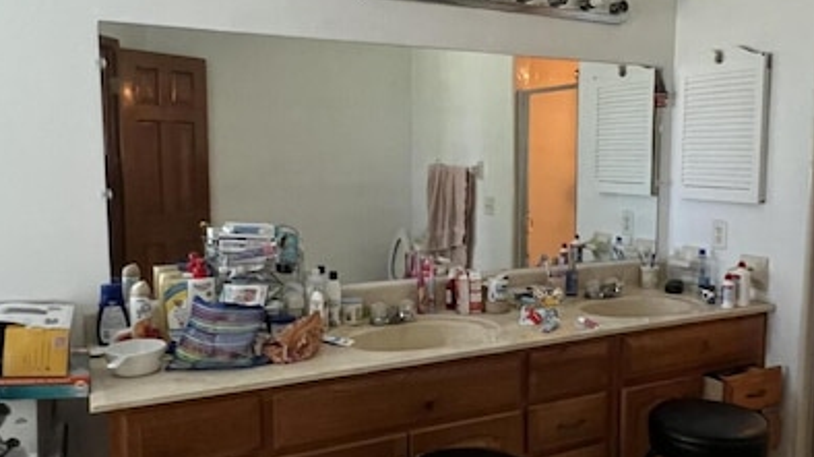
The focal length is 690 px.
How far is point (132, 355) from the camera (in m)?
1.842
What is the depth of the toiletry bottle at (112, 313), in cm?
199.9
